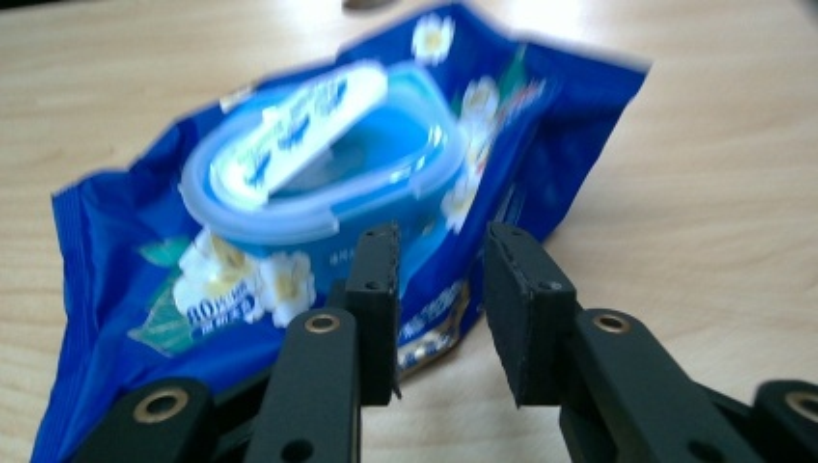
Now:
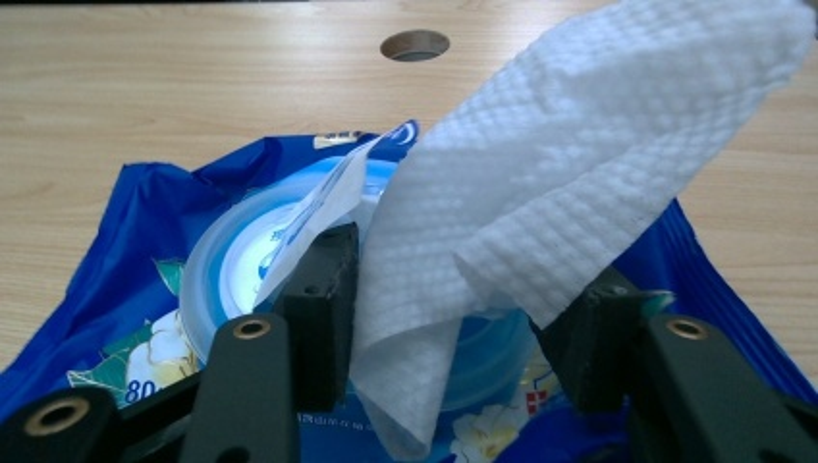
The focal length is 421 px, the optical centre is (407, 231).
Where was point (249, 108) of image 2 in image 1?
[225, 69]
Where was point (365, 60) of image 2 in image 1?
[327, 15]
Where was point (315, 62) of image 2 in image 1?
[283, 23]
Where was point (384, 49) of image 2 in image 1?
[346, 3]
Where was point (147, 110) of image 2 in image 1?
[138, 82]
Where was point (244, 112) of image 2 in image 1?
[220, 73]
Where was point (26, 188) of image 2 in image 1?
[42, 155]
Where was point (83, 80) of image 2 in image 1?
[84, 64]
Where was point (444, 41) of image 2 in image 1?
out of view
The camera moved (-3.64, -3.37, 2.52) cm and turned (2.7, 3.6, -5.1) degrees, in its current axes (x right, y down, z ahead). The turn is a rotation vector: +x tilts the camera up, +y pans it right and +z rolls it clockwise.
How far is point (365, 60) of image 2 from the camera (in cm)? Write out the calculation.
In image 1: (327, 15)
Lens distortion: small
Without the rotation = (327, 15) rotated by (-2.7, -3.6, 5.1) degrees = (320, 30)
Disparity in x = 320 − 365 = -45 px
Pixels from centre = 320 − 407 = -87 px
Depth = (focal length × move right − pixels from centre × move ahead) / disparity = (421 × (-3.64) − (-87) × 2.52) / (-45) = (-1532.44 − (-219.24)) / (-45) = -1313.2 / (-45) = 29.2 cm
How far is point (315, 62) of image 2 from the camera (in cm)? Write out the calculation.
In image 1: (283, 23)
Lens distortion: small
Without the rotation = (283, 23) rotated by (-2.7, -3.6, 5.1) degrees = (275, 32)
Disparity in x = 275 − 315 = -40 px
Pixels from centre = 275 − 407 = -132 px
Depth = (focal length × move right − pixels from centre × move ahead) / disparity = (421 × (-3.64) − (-132) × 2.52) / (-40) = (-1532.44 − (-332.64)) / (-40) = -1199.8 / (-40) = 30.0 cm
